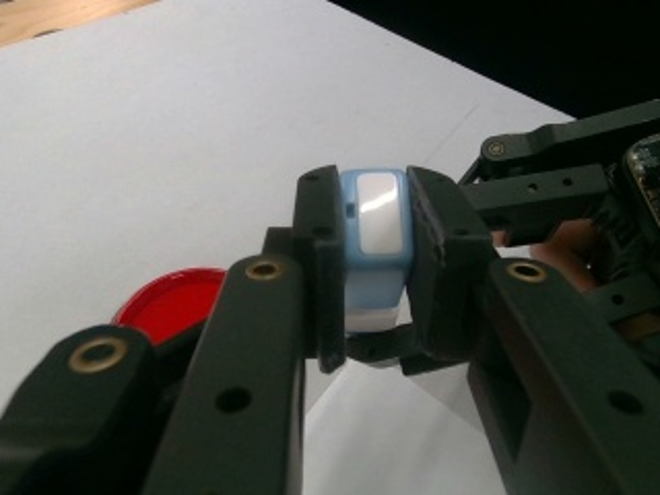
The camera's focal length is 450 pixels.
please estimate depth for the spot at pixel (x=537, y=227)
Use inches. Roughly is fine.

6 in

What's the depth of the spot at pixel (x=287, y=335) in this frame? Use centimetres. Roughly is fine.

6 cm

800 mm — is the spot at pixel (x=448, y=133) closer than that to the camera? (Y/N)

Y

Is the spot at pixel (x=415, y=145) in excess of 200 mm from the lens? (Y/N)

Y

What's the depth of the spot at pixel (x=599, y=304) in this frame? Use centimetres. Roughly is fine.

12 cm

